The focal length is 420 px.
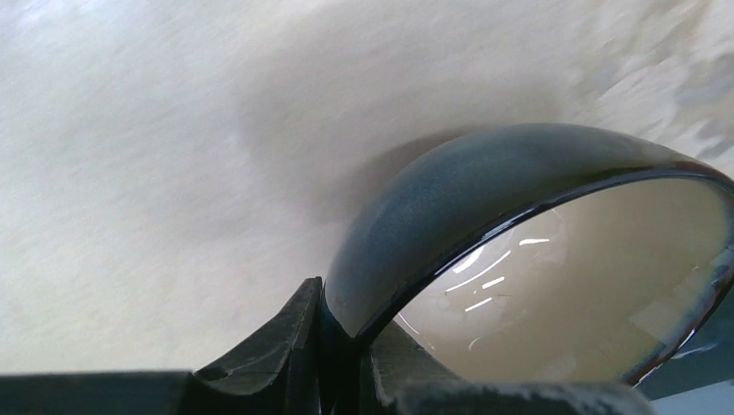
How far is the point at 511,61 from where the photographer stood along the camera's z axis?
140mm

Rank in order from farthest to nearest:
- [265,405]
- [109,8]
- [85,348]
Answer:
[85,348] > [109,8] > [265,405]

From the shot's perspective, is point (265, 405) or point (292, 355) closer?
point (265, 405)

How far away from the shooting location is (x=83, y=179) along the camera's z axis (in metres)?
0.143

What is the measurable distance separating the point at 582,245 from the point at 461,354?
6.2cm

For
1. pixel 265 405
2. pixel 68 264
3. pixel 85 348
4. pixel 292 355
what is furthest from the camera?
pixel 85 348

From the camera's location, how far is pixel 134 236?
6.26 inches

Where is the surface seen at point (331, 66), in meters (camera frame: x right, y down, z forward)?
(-0.011, -0.044, 0.133)

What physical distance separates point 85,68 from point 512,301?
6.67 inches

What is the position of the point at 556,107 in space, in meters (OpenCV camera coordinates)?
(0.068, -0.036, 0.153)

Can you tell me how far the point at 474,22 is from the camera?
0.131 m

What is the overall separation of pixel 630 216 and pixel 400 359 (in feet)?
0.347

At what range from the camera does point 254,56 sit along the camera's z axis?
128 millimetres

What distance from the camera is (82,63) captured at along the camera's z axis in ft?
0.401

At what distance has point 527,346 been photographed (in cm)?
16.4

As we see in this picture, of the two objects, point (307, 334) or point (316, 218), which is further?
point (316, 218)

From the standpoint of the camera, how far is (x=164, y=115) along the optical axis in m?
0.135

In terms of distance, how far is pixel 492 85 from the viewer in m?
0.144

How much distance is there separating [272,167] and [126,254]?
70mm

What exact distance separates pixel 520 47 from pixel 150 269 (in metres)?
0.161

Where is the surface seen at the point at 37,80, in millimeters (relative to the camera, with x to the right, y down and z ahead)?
(-97, -37, 123)

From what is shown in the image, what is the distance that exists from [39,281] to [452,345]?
0.166 m
